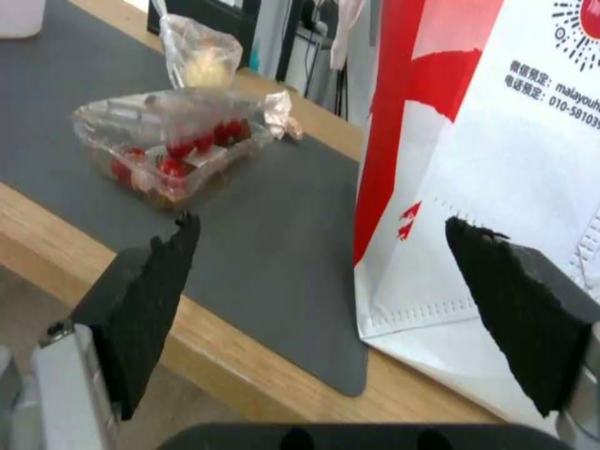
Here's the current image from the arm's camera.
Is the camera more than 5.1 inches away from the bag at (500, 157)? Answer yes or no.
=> yes
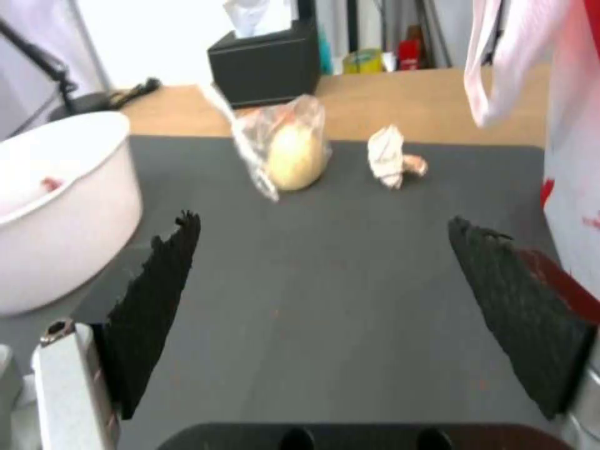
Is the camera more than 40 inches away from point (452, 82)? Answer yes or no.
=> no
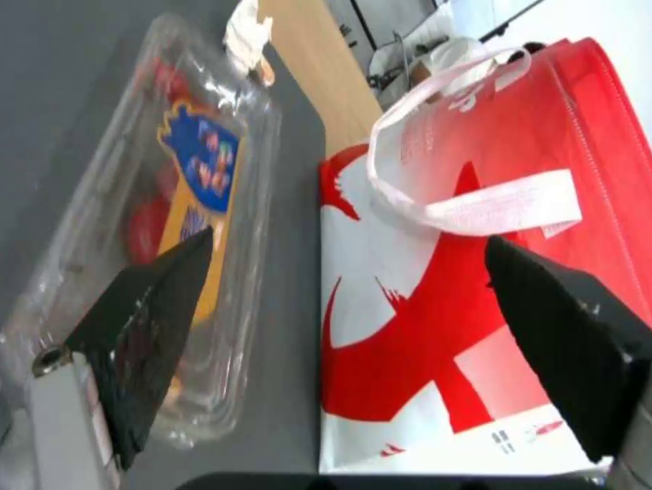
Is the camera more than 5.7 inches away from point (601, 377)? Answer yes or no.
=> no
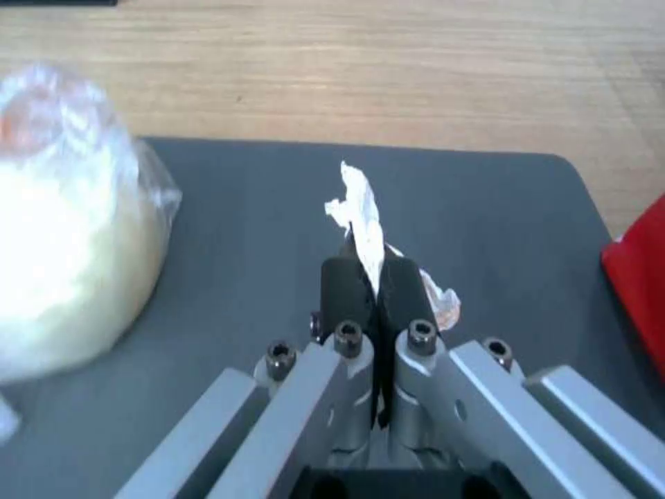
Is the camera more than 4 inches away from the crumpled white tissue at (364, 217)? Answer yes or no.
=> yes
